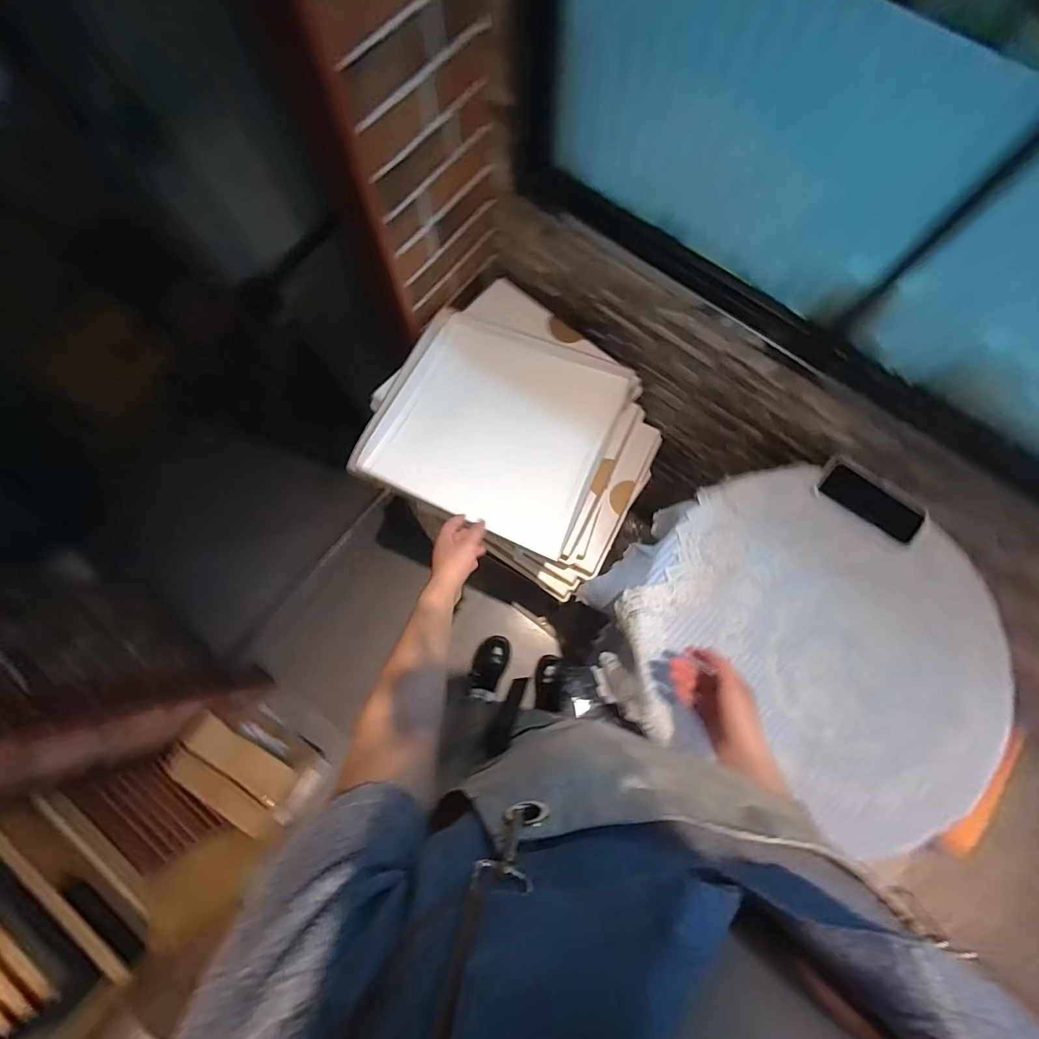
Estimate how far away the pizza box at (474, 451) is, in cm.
80.5
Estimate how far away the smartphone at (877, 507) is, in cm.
73.1
